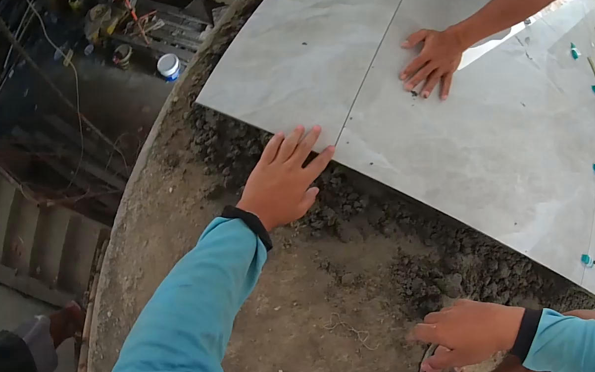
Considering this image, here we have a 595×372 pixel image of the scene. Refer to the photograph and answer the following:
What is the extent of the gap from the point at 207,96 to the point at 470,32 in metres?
0.51

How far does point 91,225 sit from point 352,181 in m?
2.17

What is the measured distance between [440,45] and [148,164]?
58.5 cm

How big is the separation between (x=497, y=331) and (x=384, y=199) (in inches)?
12.09

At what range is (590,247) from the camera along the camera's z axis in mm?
556

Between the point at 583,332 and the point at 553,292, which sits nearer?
the point at 583,332

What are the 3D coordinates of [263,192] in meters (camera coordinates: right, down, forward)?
(-0.045, 0.009, 0.406)

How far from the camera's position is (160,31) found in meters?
3.42

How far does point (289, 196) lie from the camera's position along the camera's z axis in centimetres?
42.1

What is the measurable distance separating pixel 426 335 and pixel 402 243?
23.3 cm

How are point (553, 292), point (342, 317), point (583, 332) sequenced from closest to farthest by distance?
point (583, 332)
point (342, 317)
point (553, 292)

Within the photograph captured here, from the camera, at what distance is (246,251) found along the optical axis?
13.42 inches

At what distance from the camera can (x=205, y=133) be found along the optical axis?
1.635ft

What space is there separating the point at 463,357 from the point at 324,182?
1.110ft

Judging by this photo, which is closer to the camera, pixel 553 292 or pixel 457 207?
pixel 457 207

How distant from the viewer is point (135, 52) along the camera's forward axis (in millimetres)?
3304

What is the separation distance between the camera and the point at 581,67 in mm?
652

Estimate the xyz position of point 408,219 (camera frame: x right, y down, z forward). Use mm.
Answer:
(204, 61, 533)

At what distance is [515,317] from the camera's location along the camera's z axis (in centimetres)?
24.6

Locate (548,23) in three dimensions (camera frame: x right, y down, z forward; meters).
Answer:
(0.769, -0.578, 0.639)

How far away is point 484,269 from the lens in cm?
55.3

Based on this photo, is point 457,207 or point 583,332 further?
point 457,207

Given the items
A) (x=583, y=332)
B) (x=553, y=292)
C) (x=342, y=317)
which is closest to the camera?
(x=583, y=332)
